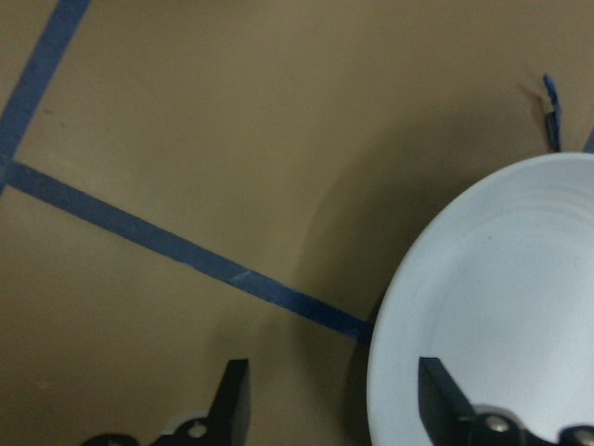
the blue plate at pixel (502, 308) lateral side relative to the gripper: Right.
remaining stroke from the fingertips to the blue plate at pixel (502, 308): 6.4 centimeters.
